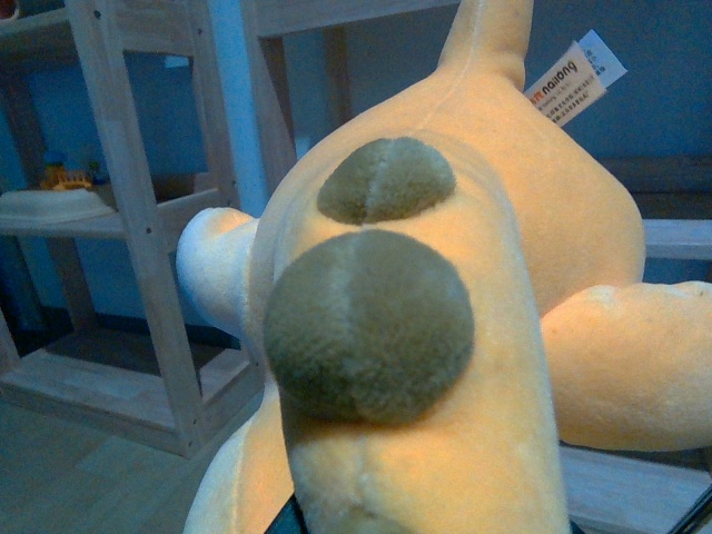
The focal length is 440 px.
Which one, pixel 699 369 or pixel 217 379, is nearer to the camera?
pixel 699 369

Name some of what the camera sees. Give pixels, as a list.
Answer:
- plush toy (468,446)
- sewn label (566,83)

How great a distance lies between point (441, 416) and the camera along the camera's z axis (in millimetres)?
63

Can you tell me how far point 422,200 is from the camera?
7.2 cm

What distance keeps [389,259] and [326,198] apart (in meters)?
0.02

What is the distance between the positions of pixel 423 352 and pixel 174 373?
882 mm

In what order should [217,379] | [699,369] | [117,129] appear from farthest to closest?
[217,379] > [117,129] > [699,369]

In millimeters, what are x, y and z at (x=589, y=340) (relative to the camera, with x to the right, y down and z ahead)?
(58, 17, 109)

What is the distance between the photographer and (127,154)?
70.3 cm

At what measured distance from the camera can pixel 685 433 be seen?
0.10 metres

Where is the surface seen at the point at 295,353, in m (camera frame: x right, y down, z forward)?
(-0.008, 0.011, 0.061)

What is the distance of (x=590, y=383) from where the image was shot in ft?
0.35

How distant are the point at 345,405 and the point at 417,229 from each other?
1.15 inches

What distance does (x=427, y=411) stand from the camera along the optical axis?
0.06 metres

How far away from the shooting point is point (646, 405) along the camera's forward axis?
103 millimetres

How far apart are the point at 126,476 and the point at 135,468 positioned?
2.2cm

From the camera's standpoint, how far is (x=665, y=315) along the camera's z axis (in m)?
0.11

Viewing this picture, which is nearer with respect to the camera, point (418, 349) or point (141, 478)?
point (418, 349)
